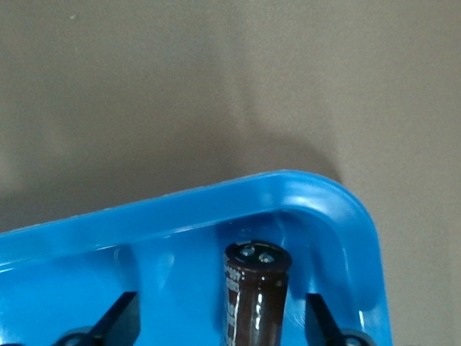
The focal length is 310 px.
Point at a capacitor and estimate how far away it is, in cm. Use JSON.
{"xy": [253, 309], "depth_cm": 13.0}
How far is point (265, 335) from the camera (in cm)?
13.5
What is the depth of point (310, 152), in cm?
14.0
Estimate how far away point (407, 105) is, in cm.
13.3
